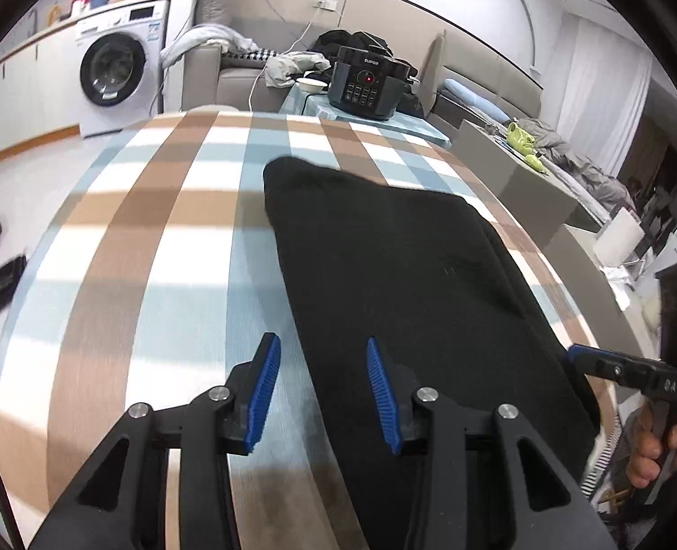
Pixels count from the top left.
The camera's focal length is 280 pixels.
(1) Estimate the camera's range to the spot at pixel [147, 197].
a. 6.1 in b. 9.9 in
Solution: b.
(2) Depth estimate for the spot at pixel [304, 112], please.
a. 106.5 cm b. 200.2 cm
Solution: a.
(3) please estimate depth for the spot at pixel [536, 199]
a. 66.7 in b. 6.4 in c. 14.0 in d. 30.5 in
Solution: d.
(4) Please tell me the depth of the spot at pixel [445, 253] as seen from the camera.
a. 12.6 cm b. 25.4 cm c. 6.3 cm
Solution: b.
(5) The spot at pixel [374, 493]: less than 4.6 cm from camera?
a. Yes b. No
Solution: b.
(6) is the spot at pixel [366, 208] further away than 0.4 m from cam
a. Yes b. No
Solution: b.
